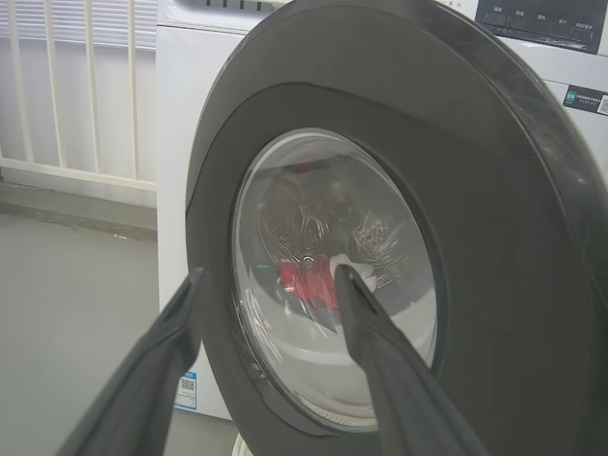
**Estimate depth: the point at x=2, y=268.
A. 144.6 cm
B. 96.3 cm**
B

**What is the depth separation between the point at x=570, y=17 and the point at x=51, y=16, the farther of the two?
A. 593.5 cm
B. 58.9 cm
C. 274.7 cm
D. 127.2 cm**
B

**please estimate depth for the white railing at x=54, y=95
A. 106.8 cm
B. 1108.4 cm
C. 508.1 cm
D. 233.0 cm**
A

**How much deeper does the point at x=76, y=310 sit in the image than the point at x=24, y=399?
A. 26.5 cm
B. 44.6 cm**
A

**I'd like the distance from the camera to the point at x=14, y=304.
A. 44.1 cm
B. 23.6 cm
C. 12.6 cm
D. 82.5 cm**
D

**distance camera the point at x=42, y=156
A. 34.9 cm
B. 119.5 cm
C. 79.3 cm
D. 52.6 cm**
B

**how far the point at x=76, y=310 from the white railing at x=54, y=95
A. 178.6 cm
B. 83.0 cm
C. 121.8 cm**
B

